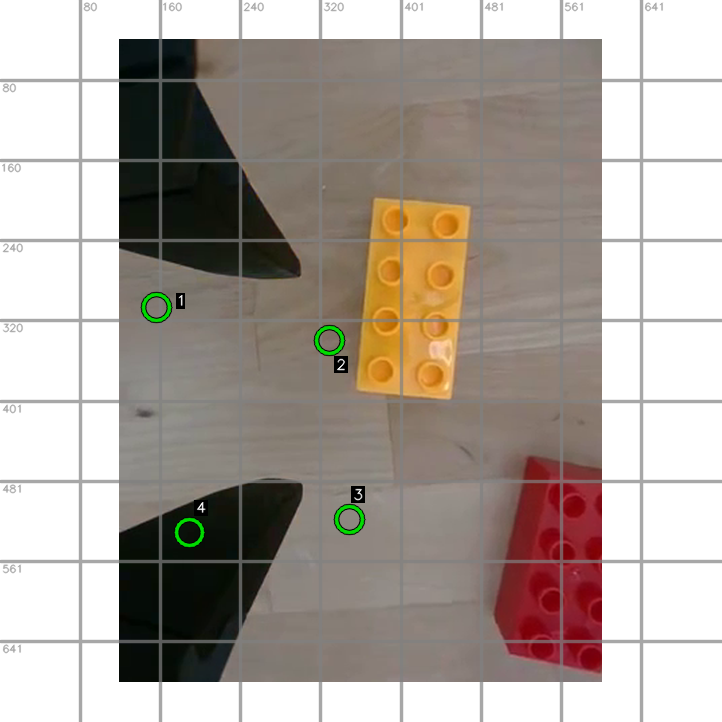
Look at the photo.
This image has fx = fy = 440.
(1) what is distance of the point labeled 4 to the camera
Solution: 8.4 cm
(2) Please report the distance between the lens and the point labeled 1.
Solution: 16.0 cm
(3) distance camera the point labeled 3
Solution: 16.7 cm
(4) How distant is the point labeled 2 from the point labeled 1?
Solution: 6.6 cm
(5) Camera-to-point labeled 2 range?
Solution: 16.0 cm
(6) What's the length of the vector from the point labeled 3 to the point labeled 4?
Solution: 9.2 cm
